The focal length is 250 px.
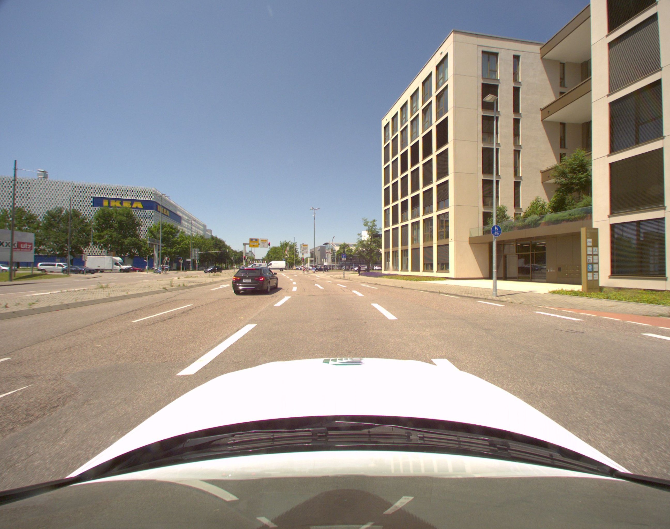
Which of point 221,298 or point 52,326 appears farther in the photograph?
point 221,298

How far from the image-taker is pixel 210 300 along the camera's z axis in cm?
1076

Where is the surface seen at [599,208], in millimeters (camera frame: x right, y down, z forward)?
(15559, -3208, 15042)

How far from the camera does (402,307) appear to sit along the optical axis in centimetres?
860

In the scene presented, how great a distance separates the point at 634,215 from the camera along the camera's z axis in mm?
13576

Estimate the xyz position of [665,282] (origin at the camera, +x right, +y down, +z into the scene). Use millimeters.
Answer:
(16295, 972, 12526)

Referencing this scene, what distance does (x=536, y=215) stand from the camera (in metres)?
20.8

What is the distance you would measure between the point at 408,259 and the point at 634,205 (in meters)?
23.3

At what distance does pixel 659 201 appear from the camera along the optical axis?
12834 millimetres

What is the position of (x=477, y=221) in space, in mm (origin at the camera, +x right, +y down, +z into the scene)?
(14769, -4396, 26875)

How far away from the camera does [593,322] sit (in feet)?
20.8

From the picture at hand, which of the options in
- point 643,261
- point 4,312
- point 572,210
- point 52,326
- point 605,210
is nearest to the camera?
point 52,326

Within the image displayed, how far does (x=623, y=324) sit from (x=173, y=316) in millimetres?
12031

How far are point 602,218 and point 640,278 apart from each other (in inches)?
148

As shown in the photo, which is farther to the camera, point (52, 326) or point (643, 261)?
point (643, 261)

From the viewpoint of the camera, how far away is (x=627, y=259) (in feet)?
46.5

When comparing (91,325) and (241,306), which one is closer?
(91,325)

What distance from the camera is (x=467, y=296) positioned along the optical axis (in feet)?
41.5

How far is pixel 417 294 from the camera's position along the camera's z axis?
535 inches

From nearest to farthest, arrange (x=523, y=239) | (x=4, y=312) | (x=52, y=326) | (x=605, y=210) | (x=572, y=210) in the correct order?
(x=52, y=326), (x=4, y=312), (x=605, y=210), (x=572, y=210), (x=523, y=239)

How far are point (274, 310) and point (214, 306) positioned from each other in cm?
265

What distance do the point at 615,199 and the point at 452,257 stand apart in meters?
13.2

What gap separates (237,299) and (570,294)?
1633 cm
